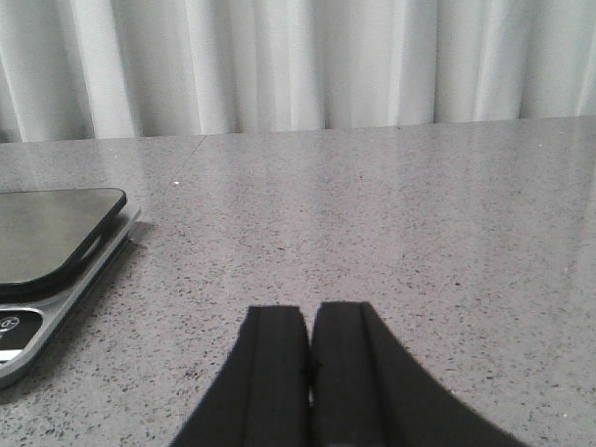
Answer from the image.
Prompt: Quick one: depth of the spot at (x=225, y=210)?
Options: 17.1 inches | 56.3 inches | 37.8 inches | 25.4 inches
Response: 17.1 inches

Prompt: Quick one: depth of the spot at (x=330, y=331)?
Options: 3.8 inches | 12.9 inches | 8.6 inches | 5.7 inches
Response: 3.8 inches

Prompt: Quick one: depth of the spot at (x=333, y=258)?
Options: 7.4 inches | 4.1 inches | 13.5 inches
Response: 13.5 inches

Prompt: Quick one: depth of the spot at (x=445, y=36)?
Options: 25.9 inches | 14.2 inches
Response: 25.9 inches

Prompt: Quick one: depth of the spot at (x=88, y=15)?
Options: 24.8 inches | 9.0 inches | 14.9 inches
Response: 24.8 inches

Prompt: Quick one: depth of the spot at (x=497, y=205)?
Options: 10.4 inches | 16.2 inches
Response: 16.2 inches

